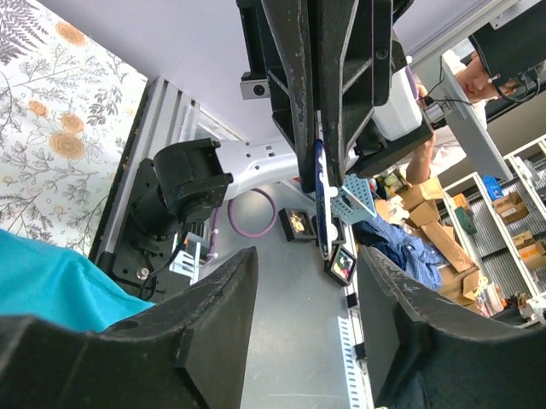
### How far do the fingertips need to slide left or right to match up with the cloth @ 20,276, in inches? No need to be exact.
11 inches to the left

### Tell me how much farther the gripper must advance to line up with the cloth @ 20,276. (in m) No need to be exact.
0.09 metres

